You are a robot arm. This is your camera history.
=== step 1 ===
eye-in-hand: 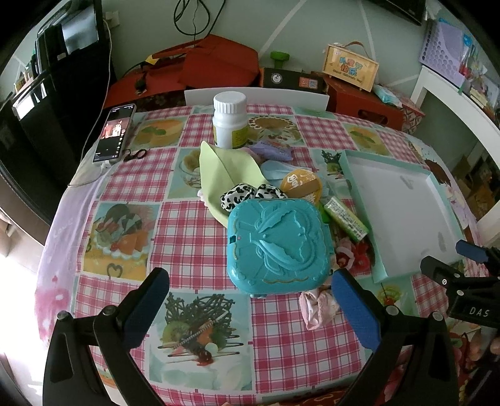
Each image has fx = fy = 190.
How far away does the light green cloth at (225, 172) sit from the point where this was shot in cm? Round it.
24 centimeters
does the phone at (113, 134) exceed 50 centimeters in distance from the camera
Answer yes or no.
No
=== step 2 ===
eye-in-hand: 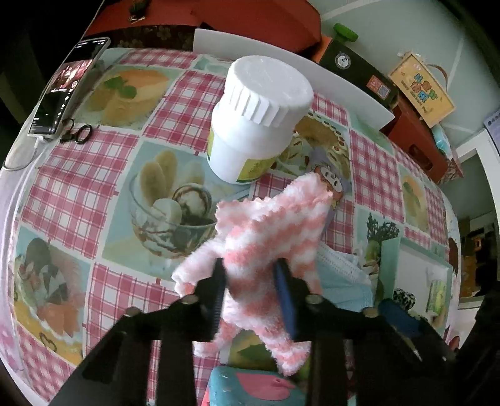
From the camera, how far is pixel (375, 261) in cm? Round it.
19 centimeters
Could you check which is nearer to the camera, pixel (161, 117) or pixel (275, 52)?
Pixel (161, 117)
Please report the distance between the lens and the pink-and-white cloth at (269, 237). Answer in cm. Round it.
11 centimeters
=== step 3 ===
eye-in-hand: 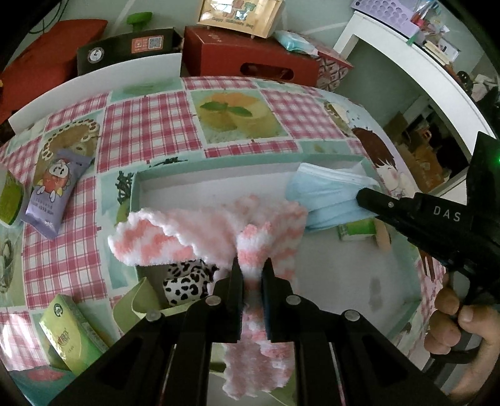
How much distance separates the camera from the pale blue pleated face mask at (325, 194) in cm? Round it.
18 centimeters
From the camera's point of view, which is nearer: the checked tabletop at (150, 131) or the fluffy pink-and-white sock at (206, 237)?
The fluffy pink-and-white sock
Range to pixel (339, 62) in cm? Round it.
42 centimeters
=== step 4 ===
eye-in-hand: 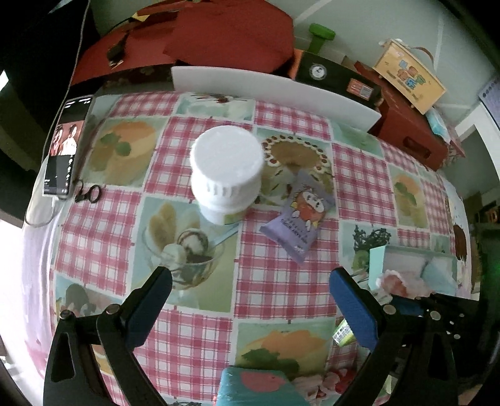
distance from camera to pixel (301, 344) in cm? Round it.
17 centimeters
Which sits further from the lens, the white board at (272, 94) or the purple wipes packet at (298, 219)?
The white board
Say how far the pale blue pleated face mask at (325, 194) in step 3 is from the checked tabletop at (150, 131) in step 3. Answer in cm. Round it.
20 centimeters
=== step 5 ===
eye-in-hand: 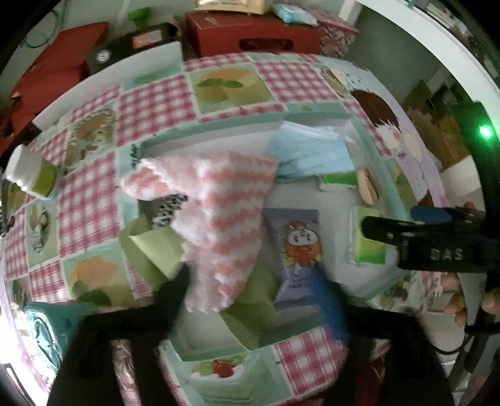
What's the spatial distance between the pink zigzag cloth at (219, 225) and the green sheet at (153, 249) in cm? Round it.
6 centimeters
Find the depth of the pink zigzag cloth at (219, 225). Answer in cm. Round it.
13 centimeters
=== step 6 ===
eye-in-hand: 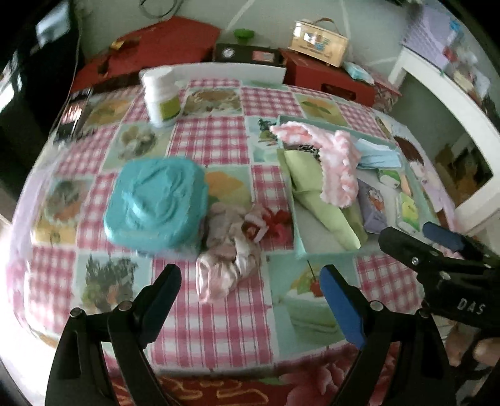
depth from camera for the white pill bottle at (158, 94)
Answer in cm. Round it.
23 centimeters
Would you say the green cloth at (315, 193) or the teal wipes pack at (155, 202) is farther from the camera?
The green cloth
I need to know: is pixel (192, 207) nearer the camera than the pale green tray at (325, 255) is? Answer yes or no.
Yes
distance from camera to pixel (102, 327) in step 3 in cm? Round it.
10 centimeters
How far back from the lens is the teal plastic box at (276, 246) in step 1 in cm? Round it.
14 centimeters
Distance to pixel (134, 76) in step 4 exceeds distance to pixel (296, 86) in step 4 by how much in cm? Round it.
7 centimeters
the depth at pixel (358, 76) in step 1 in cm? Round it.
47 centimeters
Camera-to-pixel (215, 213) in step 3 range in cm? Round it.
12 centimeters
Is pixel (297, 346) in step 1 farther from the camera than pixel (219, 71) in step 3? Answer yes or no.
No
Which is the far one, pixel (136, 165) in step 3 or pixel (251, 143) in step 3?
Pixel (251, 143) in step 3
